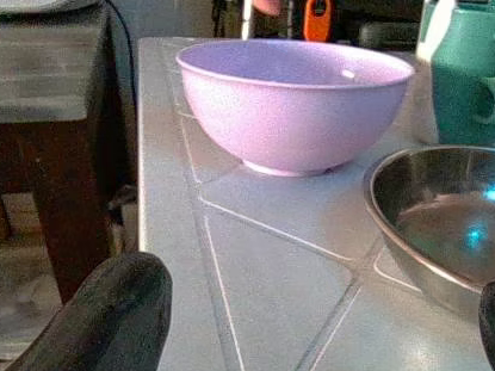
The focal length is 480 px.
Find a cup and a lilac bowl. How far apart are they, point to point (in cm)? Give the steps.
Cup: pixel (476, 48), depth ~ 30.2 cm
Lilac bowl: pixel (294, 107), depth ~ 23.9 cm
Gap across the image ~ 12.9 cm
Depth gap = 30.2 - 23.9 = 6.3 cm
Distance = sqrt(gap across the image**2 + depth gap**2) = sqrt(12.9**2 + 6.3**2) = 14.4 cm
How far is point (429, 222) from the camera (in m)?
0.26
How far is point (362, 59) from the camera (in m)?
0.33
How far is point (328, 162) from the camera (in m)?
0.28
